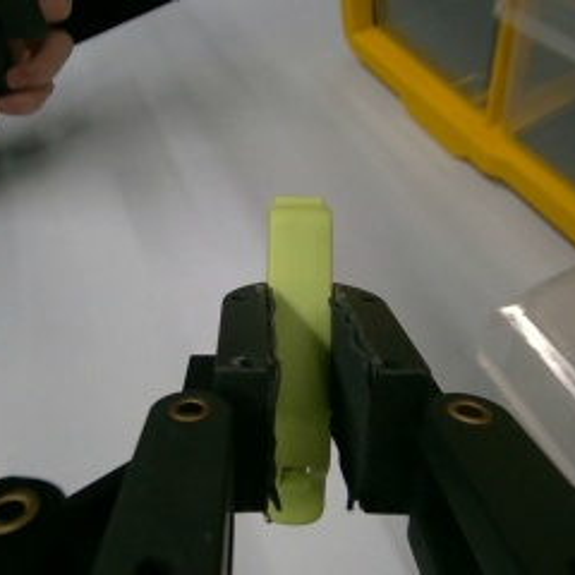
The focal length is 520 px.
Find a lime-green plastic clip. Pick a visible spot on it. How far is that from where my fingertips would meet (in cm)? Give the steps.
Where the fingertips would meet: pixel (286, 327), depth ≈ 11.2 cm
Lime-green plastic clip: pixel (300, 214), depth ≈ 9.6 cm
Forward = object depth - fingertip depth = 9.6 - 11.2 = -1.6 cm
Right of the fingertips ≈ 0.1 cm
Down from the fingertips ≈ -2.2 cm
Straight-line distance = √(forward² + right² + down²) = √((-1.6)² + 0.1² + (-2.2)²) = 2.7 cm
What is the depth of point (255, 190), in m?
0.32
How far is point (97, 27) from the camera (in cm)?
49.9
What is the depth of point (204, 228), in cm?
30.8
